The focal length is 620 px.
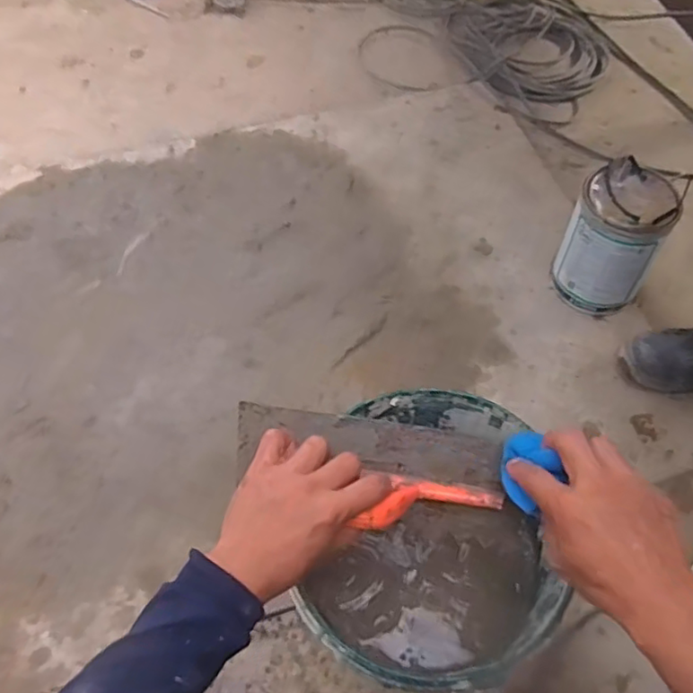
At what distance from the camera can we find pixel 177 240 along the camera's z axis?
1.258 meters

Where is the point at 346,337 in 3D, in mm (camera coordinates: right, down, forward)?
(3, -12, 1113)

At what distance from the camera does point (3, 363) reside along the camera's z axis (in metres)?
1.104

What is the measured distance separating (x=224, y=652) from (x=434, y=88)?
141.2 centimetres

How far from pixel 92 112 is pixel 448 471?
1.351 meters

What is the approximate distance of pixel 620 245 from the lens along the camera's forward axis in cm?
99.0

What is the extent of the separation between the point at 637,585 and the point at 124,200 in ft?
4.034

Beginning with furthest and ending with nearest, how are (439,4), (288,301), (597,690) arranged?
1. (439,4)
2. (288,301)
3. (597,690)

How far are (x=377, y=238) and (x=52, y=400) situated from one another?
2.157 ft

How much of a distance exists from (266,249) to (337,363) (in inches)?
11.89

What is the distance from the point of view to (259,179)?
1343mm

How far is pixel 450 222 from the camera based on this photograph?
1267mm

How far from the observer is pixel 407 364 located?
107.5 centimetres

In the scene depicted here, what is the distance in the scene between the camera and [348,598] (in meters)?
0.689

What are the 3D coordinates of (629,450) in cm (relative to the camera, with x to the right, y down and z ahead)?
(46.3, 17.0, 95.6)

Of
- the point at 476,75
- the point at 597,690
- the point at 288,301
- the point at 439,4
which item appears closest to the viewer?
the point at 597,690

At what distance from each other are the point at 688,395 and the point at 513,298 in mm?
352

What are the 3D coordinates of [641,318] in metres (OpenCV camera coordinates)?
(0.550, -0.050, 1.116)

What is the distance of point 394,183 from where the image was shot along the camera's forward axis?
133.4cm

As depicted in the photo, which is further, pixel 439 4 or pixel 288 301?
pixel 439 4

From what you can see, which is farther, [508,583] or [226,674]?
[226,674]

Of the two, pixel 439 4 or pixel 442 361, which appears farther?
pixel 439 4

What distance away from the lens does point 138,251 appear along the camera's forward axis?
4.086ft
